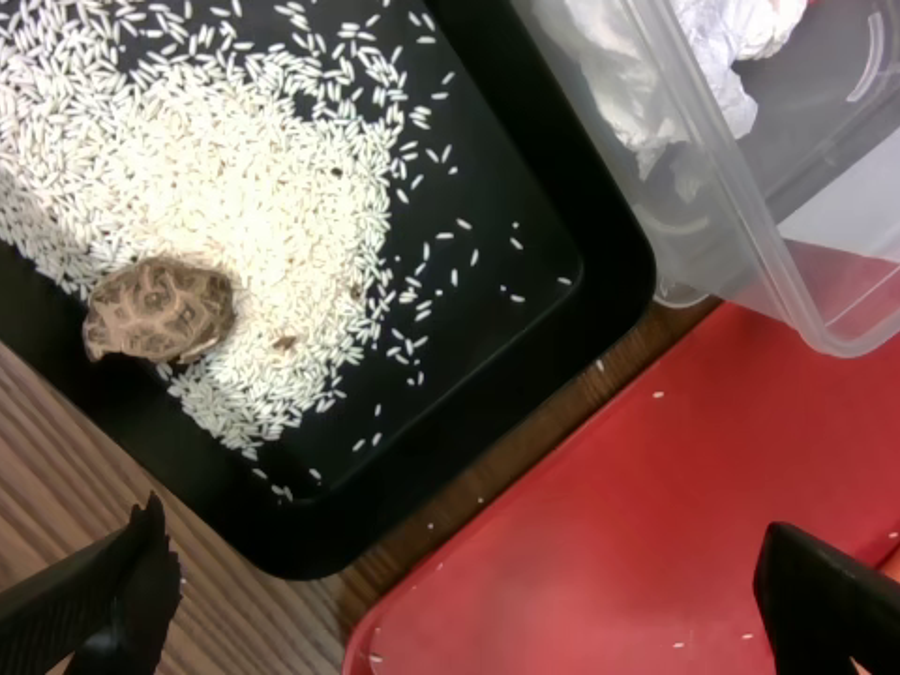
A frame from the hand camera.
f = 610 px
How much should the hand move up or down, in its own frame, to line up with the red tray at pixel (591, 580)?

down 17.6 cm

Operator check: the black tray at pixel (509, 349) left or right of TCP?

right

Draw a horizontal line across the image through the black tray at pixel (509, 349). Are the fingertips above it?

no

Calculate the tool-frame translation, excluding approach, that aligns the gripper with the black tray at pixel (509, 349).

right 1.9 cm, down 4.8 cm

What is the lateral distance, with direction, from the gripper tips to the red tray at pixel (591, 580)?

right 6.5 cm

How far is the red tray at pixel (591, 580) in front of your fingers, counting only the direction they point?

roughly 15.5 cm

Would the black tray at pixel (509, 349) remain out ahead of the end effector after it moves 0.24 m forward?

no

